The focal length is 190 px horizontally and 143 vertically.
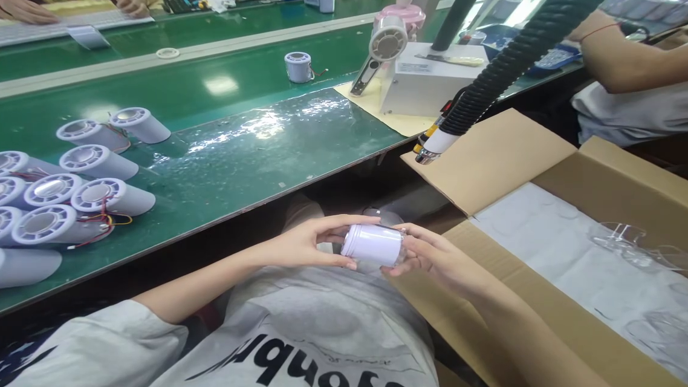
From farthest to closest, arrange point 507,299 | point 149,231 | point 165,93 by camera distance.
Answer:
1. point 165,93
2. point 149,231
3. point 507,299

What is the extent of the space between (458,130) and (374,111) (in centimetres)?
24.1

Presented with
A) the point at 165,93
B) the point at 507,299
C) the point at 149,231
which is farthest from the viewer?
the point at 165,93

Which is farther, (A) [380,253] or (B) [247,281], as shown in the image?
(B) [247,281]

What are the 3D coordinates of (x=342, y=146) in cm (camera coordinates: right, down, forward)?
(-0.4, -11.3, 34.3)

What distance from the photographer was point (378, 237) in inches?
8.39

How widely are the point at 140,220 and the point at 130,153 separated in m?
0.170

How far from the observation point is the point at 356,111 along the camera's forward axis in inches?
15.34

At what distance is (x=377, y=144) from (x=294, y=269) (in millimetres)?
383

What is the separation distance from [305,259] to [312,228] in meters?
0.044

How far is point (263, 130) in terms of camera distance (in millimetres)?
339

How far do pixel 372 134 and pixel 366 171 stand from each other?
67.0 cm

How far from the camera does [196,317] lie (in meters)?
0.639

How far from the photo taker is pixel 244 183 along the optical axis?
28.9cm

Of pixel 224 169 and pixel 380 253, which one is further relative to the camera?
pixel 224 169

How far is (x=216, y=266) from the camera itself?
209mm

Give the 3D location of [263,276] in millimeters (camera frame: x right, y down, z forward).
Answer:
(-161, 217, 372)

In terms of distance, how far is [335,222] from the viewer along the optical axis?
22.1 centimetres

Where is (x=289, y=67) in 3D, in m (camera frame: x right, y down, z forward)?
(-0.123, -0.381, 0.402)

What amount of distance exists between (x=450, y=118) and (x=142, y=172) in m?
0.454

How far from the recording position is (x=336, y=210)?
1106mm

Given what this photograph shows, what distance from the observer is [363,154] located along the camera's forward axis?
0.342m
